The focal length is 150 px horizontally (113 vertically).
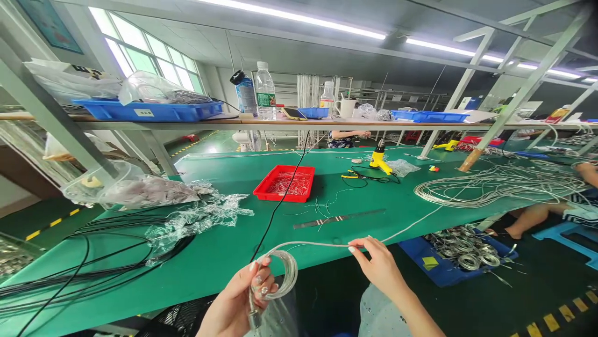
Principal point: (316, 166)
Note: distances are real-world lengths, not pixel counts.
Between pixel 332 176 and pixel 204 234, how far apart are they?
690 millimetres

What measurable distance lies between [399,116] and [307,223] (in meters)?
0.974

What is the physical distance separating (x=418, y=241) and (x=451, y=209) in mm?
620

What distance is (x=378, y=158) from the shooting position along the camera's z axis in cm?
109.9

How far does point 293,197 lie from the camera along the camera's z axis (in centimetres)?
66.5

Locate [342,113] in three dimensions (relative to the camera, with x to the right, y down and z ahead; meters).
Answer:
(0.144, -0.397, 0.844)

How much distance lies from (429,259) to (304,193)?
1.057 meters

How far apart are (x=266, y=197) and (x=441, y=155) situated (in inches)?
79.82

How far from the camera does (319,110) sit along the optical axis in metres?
0.655

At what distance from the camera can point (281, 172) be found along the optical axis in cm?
96.5

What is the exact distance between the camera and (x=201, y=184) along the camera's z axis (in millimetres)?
780

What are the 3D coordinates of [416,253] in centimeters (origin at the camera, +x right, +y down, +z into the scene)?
(72.4, 82.7, 109.3)

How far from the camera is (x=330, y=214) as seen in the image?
24.54 inches

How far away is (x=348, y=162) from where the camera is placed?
47.04 inches

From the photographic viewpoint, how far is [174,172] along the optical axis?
0.863 meters

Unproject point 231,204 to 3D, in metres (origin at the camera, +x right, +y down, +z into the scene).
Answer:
(-0.361, 0.208, 0.635)

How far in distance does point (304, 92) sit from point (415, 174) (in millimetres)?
2129

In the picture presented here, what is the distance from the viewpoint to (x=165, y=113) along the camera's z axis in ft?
1.334
